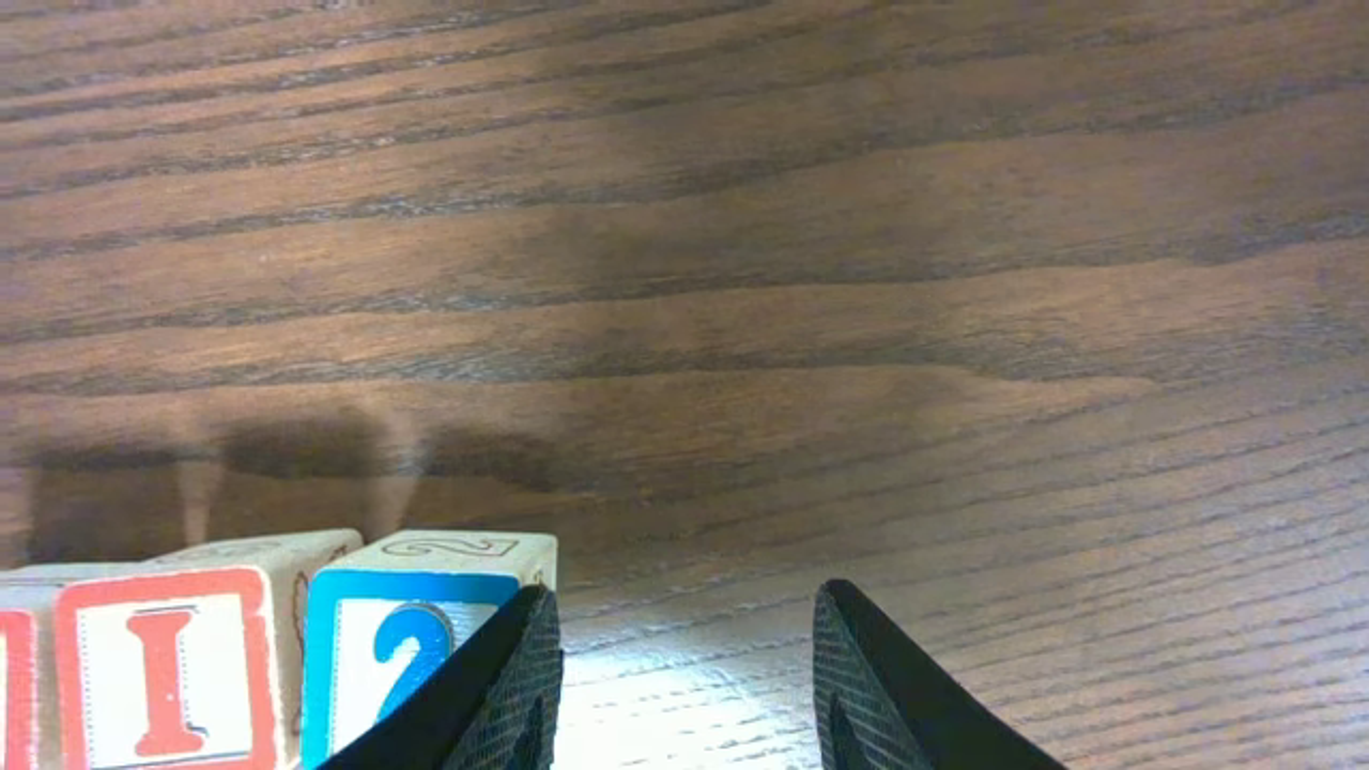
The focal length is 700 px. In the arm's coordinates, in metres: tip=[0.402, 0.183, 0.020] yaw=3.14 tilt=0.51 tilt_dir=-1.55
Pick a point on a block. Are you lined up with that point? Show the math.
Block: at (407, 597)
Where the gripper would land: (680, 589)
Gap right in the image ≈ -0.036 m
Gap up in the image ≈ 0.005 m
Image right, in the arm's axes = (cos(yaw), sin(yaw)) = (cos(3.14), sin(3.14)) = (-1.000, 0.002)
Image up, in the arm's axes = (-sin(yaw), cos(yaw)) = (-0.002, -1.000)
Move = gap right × image right + gap up × image up = -0.036 × (-1.000, 0.002) + 0.005 × (-0.002, -1.000) = (0.036, -0.005) m
Target = tip + move = (0.402, 0.183) + (0.036, -0.005) = (0.438, 0.178) m
Distance to move = √(0.036² + (-0.005)²) = 0.036 m
Lined up (within 0.02 m)? 0.036 ≥ 0.02, so no
